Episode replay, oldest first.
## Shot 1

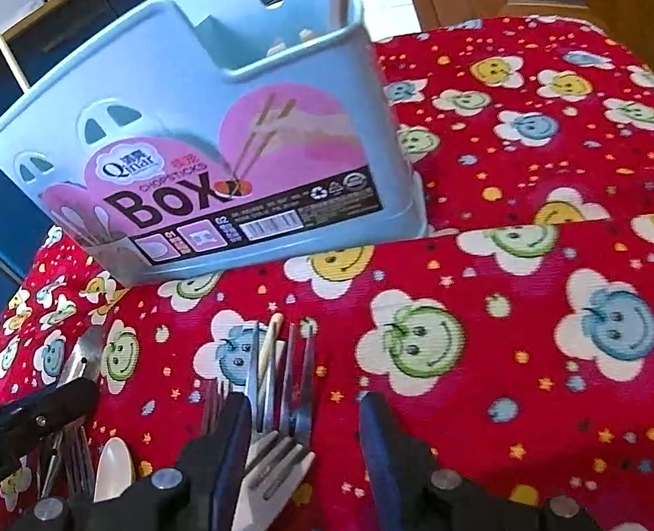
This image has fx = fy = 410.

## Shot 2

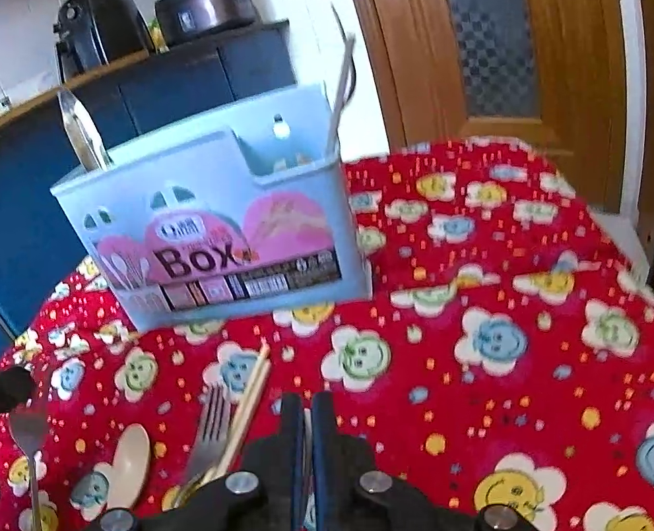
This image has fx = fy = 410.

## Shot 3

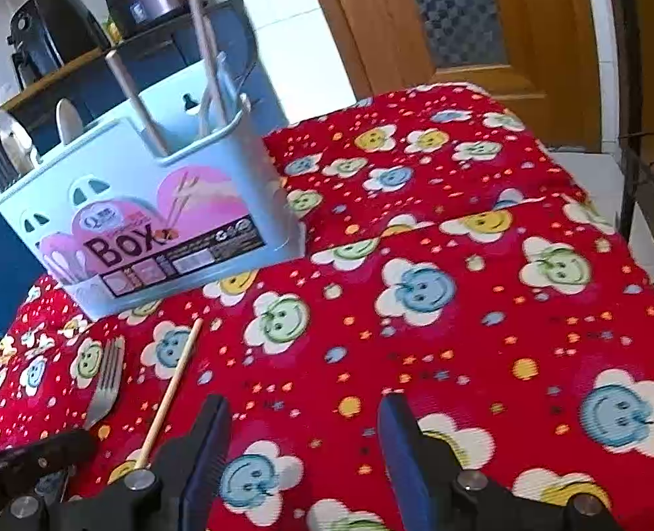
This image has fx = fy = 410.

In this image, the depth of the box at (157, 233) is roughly 23 centimetres.
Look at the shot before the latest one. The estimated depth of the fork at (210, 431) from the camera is 20 centimetres.
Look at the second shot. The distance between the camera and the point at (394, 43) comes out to 120 centimetres.
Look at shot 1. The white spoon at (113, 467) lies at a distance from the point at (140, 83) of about 16 centimetres.
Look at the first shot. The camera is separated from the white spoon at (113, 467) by 14 centimetres.
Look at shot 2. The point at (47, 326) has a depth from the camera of 36 centimetres.
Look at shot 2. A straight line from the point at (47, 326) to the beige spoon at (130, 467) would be 27 centimetres long.
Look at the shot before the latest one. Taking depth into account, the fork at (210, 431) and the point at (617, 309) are 24 centimetres apart.
